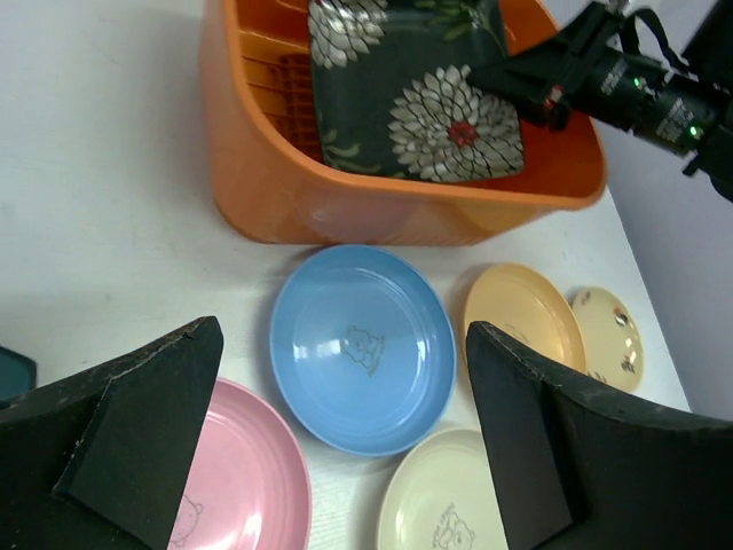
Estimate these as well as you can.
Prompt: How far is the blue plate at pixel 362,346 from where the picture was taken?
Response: I'd say 441 mm.

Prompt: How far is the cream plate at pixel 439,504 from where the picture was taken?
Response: I'd say 427 mm.

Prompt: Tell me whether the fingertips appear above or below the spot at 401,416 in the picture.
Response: In the picture, the fingertips are above the spot at 401,416.

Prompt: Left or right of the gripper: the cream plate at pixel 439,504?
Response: Right, no doubt.

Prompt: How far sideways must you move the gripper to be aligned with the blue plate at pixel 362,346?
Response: Close to 9 mm to the right.

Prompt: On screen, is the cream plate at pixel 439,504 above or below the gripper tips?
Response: The cream plate at pixel 439,504 appears below the gripper tips in the image.

